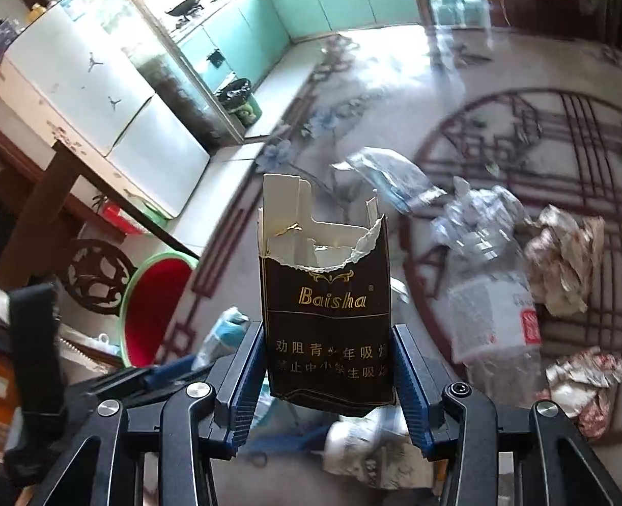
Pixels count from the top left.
Let me know the depth of pixel (337, 246). -> approx. 123 mm
Less than 5000 mm from the camera: is that where pixel (309, 66) is? Reply YES or NO. -> YES
Check whether the distance from the camera to pixel (382, 90) exceeds 800 mm. Reply YES or NO. -> NO
pixel (462, 297) or pixel (278, 219) nearer to camera -> pixel (278, 219)
Give the depth of pixel (226, 194) relative to the camera. -> approx. 1678 mm
